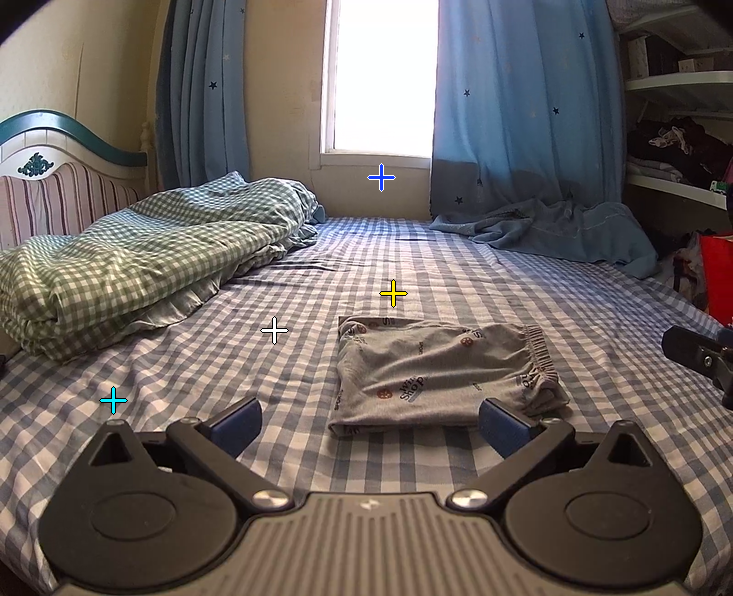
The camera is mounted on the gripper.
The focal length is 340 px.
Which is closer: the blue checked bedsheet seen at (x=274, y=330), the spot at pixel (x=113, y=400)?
The spot at pixel (x=113, y=400) is closer to the camera.

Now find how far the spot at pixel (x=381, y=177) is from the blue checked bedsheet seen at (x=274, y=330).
approx 1097 mm

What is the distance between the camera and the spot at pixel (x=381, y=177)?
Around 1406 mm.

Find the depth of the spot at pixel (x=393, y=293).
The camera is 686 mm from the spot at pixel (x=393, y=293).

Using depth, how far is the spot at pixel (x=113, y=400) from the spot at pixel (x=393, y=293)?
Roughly 538 mm.

